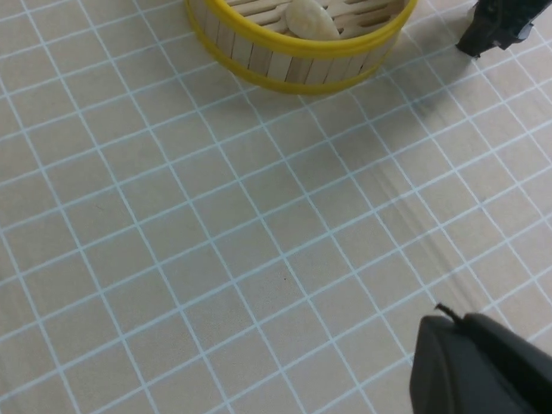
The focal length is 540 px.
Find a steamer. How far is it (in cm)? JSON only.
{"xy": [300, 53], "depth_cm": 46.8}
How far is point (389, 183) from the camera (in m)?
0.505
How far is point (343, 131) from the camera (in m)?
0.518
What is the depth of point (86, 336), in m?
0.406
